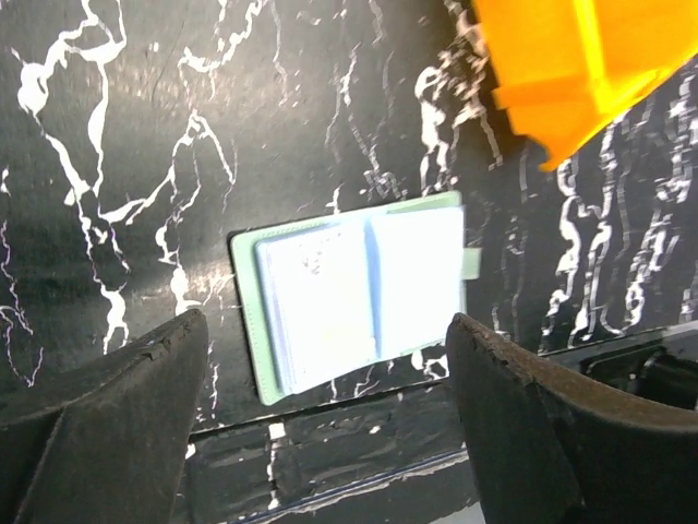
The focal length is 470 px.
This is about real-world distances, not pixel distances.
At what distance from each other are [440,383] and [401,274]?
0.107m

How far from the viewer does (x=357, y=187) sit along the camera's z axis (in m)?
0.291

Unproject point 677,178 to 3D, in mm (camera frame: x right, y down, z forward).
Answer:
(312, -79, 454)

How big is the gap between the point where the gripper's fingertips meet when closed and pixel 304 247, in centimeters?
11.9

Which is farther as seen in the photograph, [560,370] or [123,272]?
[123,272]

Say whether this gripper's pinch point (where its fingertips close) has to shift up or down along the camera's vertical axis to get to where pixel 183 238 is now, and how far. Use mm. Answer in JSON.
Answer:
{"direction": "up", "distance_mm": 32}

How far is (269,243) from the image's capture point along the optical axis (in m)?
0.255

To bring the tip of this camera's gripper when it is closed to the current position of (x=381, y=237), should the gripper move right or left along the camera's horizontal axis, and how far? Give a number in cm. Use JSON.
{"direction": "right", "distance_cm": 2.7}

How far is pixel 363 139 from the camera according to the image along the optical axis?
287 millimetres

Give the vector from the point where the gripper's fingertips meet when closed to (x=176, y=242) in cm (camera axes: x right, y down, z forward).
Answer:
(-8.4, -2.9, 9.6)

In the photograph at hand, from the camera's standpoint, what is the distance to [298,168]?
27.0 centimetres

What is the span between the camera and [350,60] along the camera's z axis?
27.4 centimetres

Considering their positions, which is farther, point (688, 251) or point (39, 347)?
point (688, 251)

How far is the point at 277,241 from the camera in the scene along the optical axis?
0.256 meters

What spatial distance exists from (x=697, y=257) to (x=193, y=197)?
1.672 ft

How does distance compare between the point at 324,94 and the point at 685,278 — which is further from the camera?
the point at 685,278

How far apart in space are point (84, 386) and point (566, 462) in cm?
8.4

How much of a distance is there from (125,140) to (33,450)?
19.6 centimetres

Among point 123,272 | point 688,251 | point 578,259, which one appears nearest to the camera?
point 123,272

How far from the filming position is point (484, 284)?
1.174 ft

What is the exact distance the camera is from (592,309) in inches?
16.81

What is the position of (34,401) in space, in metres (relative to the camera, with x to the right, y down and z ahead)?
(-0.054, 0.024, 0.078)

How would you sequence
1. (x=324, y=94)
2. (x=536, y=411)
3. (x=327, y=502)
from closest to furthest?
(x=536, y=411) < (x=324, y=94) < (x=327, y=502)

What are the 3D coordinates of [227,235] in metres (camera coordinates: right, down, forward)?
(-0.067, -0.015, 0.258)

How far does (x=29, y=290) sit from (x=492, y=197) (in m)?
0.292

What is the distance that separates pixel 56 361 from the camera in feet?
0.745

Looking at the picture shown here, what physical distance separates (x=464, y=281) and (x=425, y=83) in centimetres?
13.9
